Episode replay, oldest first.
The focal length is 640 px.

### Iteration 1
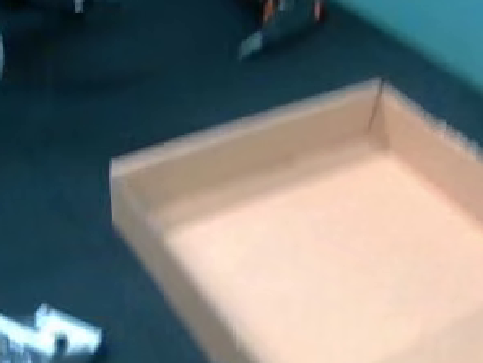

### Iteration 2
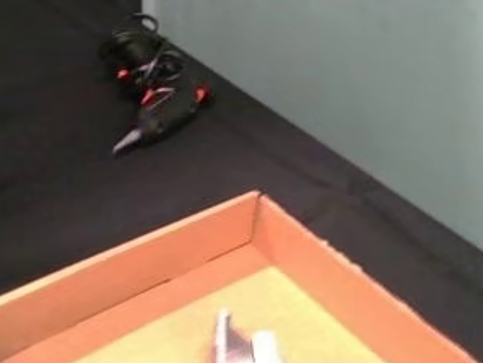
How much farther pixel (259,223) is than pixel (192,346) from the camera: 0.062 metres.
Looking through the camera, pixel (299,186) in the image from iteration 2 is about 0.477 metres away.
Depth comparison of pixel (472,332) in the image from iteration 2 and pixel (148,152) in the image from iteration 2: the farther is pixel (148,152) in the image from iteration 2.
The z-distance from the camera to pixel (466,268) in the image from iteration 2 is 0.429 metres.
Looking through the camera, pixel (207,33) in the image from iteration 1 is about 0.559 metres away.
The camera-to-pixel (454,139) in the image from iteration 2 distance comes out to 0.760 metres.
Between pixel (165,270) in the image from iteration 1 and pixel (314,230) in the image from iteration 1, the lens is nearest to pixel (165,270) in the image from iteration 1.
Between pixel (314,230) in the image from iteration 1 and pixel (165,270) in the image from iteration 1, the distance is 0.104 metres.
